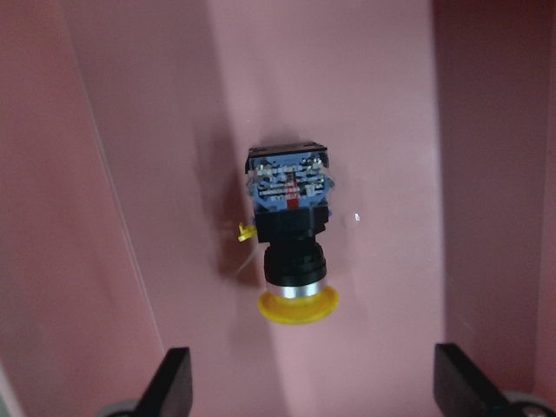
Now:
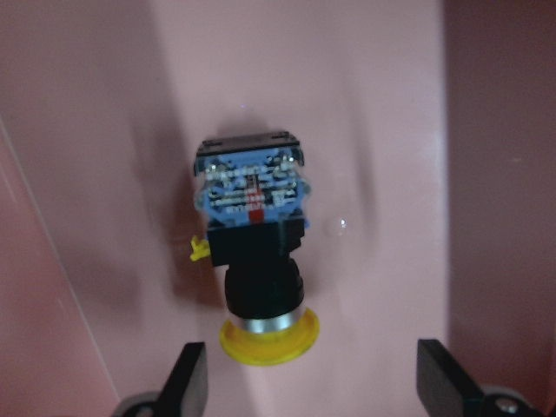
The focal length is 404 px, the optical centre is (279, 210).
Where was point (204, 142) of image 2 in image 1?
[251, 149]
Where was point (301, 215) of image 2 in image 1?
[326, 204]
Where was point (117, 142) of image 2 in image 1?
[184, 147]
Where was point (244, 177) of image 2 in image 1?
[285, 174]
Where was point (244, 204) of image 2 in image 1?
[284, 194]
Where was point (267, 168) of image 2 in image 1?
[302, 167]
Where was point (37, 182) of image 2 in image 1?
[120, 177]
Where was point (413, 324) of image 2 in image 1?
[414, 306]
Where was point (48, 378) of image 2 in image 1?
[121, 333]
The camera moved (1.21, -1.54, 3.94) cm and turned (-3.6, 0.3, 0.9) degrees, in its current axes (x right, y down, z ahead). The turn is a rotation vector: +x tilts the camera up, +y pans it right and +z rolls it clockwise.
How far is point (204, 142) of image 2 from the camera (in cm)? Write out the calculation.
Match in image 1: (251, 149)
Lens distortion: small
Without the rotation = (251, 149) rotated by (3.6, -0.3, -0.9) degrees = (247, 123)
Disparity in x = 247 - 204 = 43 px
Pixels from centre = 247 - 279 = -32 px
Depth = (focal length * move right - pixels from centre * move ahead) / disparity = (404 * 1.21 - (-32) * 3.94) / 43 = (488.84 - (-126.08)) / 43 = 614.92 / 43 = 14.3 cm
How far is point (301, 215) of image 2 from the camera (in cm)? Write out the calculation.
Match in image 1: (326, 204)
Lens distortion: small
Without the rotation = (326, 204) rotated by (3.6, -0.3, -0.9) degrees = (324, 178)
Disparity in y = 178 - 215 = -37 px
Pixels from centre = 178 - 210 = -32 px
Depth = (focal length * move down - pixels from centre * move ahead) / disparity = (404 * (-1.54) - (-32) * 3.94) / (-37) = (-622.16 - (-126.08)) / (-37) = -496.08 / (-37) = 13.4 cm
